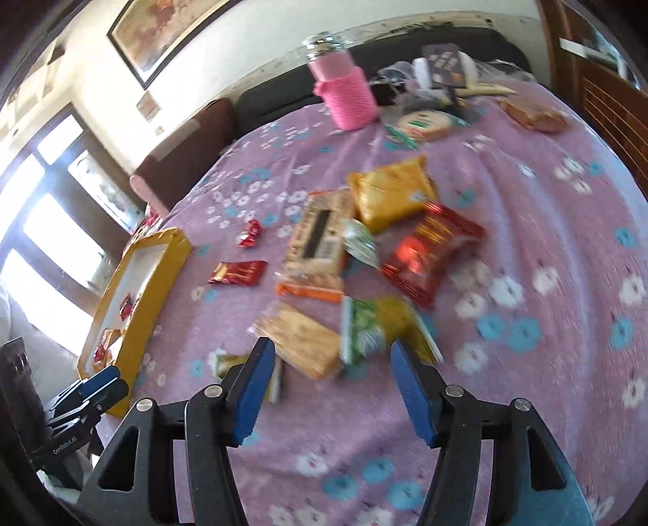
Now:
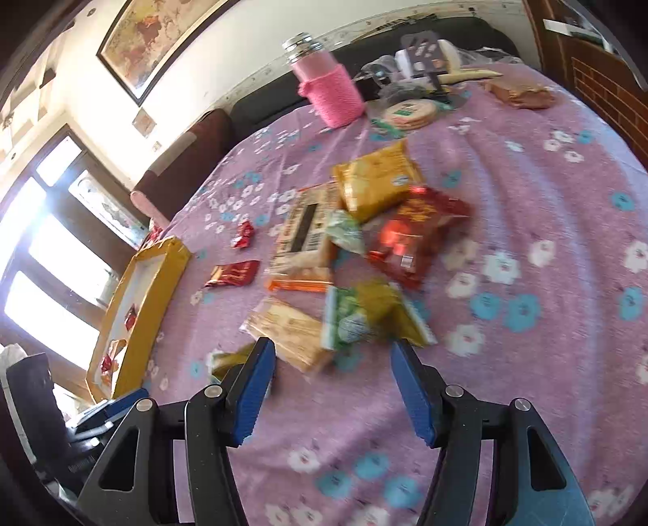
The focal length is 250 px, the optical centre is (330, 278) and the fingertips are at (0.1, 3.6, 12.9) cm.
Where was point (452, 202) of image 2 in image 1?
[465, 224]
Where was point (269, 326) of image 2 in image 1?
[280, 331]
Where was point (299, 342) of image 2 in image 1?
[310, 350]
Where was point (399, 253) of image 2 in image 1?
[414, 269]
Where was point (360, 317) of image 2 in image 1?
[376, 332]
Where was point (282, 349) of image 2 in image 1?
[293, 355]
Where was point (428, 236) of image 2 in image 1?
[442, 256]
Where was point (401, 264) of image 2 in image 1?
[414, 281]
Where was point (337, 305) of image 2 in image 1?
[353, 317]
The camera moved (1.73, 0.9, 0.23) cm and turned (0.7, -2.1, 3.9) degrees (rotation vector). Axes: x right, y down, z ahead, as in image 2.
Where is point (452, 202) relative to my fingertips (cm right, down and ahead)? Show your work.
Match in image 1: (465, 224)
Lens distortion: too large to triangulate
Depth ≈ 15.5 cm
Right of the camera ≈ 8.6 cm
Down from the camera ≈ -5.3 cm
Offset = (right, down, depth) − fingertips = (8.6, -5.3, 15.5) − (0.1, 3.6, 12.9) = (8.5, -8.9, 2.6) cm
Between the fingers? no
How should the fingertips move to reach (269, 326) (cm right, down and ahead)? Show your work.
Match in image 1: (280, 331)
Lens distortion: small
Without the rotation = (280, 331) rotated by (-0.7, 2.1, -3.9) degrees = (293, 337)
Shift in x = 293 − 269 = 24 px
Pixels from centre = 293 − 330 = -37 px
Depth = (focal length × move right − pixels from centre × move ahead) / shift = (250 × 1.73 − (-37) × 0.23) / 24 = (432.5 − (-8.51)) / 24 = 441.01 / 24 = 18.4 cm
Right of the camera = (x − centre x) × depth / focal length = (269 − 330) × 18.4 / 250 = -4.5 cm
Down from the camera = (y − centre y) × depth / focal length = (326 − 278) × 18.4 / 250 = 3.5 cm
Offset = (right, down, depth) − fingertips = (-4.5, 3.5, 18.4) − (0.1, 3.6, 12.9) = (-4.6, -0.1, 5.5) cm
Between the fingers? no
